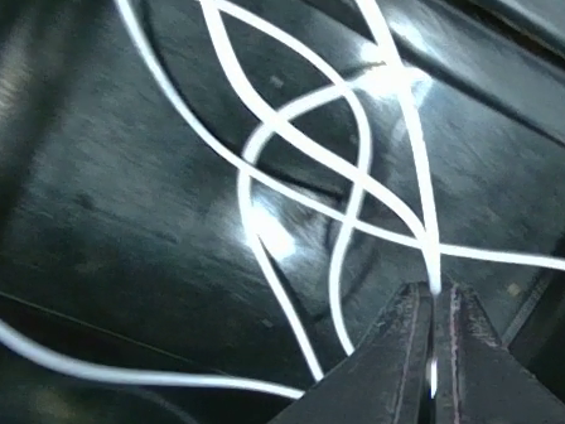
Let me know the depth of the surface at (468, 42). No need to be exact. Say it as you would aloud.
eleven centimetres
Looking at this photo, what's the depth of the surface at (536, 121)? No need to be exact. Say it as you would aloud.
eleven centimetres
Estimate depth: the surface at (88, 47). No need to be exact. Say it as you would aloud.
eighteen centimetres
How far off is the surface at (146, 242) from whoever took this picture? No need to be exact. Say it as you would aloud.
twenty centimetres
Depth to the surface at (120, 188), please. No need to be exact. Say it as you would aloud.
nineteen centimetres
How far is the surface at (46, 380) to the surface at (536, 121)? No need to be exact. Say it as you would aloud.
thirteen centimetres
